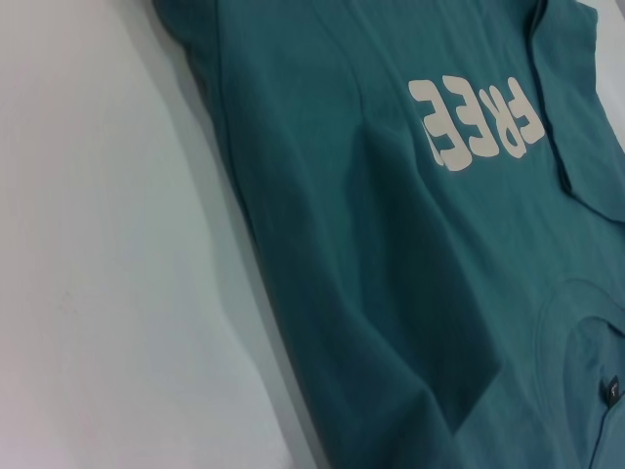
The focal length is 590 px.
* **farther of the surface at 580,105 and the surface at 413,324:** The surface at 580,105
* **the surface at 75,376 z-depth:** 6.0 inches
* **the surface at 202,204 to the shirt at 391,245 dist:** 3.2 inches
